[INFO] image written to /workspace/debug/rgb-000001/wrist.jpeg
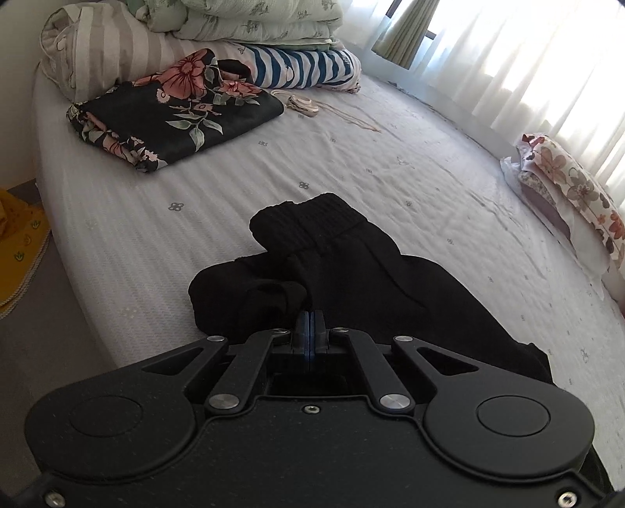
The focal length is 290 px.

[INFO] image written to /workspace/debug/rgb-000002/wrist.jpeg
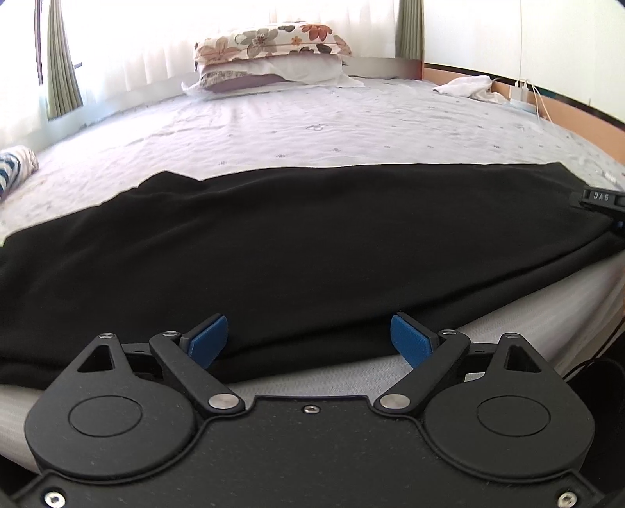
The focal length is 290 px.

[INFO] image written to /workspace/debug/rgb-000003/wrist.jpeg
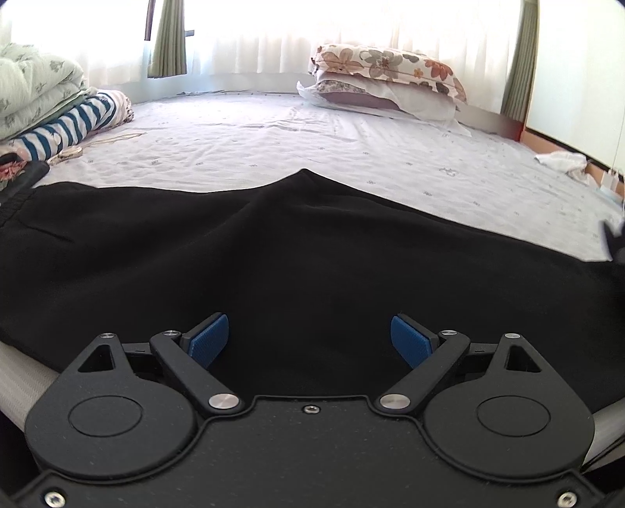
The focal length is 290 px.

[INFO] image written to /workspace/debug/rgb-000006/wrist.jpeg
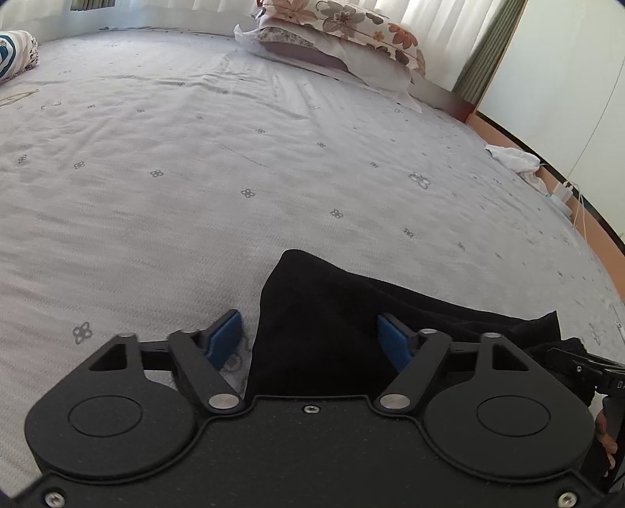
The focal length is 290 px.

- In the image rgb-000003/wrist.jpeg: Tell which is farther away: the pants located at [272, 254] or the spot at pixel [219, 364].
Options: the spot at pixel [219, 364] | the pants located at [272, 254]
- the pants located at [272, 254]
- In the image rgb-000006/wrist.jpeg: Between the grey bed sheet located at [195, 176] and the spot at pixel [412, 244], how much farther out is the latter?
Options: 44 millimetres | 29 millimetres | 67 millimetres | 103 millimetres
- 44 millimetres
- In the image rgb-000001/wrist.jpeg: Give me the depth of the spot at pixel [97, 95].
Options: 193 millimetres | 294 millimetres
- 294 millimetres
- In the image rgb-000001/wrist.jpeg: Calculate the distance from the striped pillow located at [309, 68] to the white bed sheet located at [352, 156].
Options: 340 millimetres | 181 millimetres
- 340 millimetres
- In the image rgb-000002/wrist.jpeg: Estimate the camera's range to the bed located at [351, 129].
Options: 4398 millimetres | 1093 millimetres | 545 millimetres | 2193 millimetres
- 545 millimetres
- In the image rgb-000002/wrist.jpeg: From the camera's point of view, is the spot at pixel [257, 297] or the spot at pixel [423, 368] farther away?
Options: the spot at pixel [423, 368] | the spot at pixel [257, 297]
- the spot at pixel [257, 297]
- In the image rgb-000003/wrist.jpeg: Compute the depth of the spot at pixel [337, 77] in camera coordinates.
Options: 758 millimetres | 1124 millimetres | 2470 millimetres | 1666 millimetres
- 1124 millimetres
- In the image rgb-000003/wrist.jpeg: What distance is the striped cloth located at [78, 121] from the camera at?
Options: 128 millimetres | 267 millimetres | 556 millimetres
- 556 millimetres
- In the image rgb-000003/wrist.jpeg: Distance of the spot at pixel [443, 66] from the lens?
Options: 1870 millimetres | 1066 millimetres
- 1066 millimetres
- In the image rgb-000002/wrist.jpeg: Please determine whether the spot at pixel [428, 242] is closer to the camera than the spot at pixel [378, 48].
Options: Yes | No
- Yes
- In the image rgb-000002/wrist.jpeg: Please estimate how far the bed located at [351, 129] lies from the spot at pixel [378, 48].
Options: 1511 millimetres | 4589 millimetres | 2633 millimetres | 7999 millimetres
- 1511 millimetres
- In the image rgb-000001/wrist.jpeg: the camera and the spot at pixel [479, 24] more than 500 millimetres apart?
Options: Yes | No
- Yes
